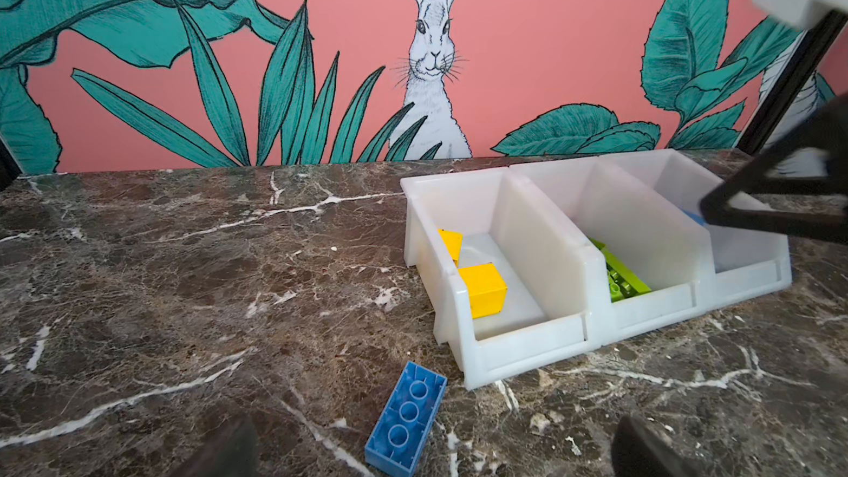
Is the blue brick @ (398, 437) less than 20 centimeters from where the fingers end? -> Yes.
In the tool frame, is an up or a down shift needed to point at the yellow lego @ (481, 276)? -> Down.
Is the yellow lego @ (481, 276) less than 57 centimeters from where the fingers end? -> Yes.
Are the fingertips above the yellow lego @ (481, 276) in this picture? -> No.
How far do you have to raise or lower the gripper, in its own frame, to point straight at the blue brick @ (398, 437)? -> 13.5 centimeters down.
